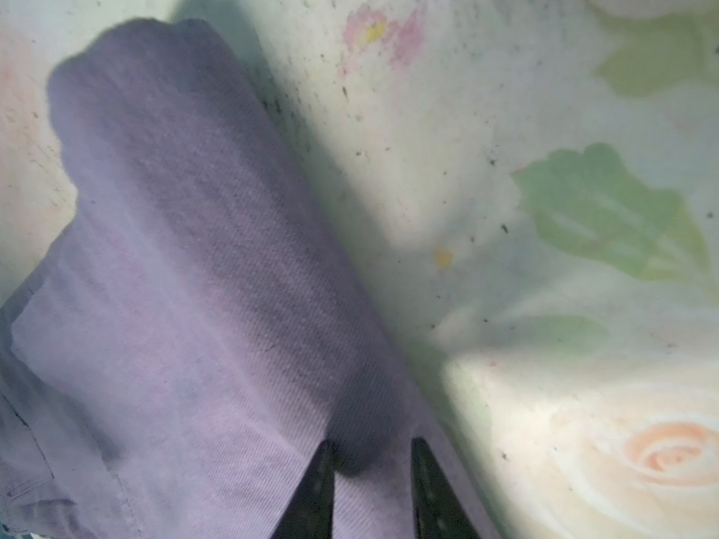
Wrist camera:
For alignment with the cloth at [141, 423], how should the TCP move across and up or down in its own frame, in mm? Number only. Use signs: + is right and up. -124, -54
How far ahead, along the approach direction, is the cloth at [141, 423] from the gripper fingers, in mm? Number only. 56
